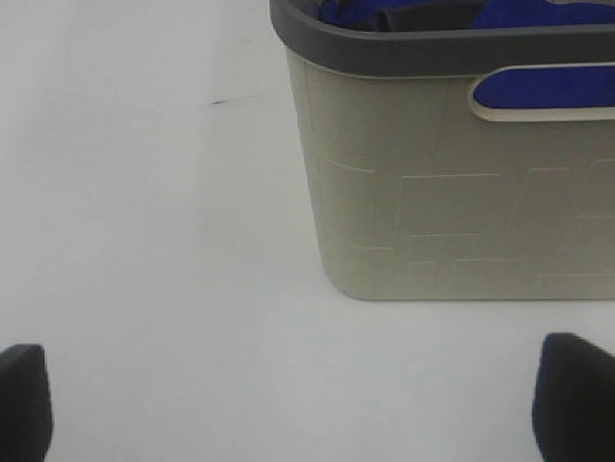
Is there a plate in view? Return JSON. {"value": false}
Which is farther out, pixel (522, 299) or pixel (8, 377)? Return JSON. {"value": "pixel (522, 299)"}
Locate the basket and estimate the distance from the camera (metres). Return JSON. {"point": [479, 190], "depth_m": 0.31}
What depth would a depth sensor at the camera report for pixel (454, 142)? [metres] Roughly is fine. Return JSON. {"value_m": 0.28}
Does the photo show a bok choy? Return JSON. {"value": false}
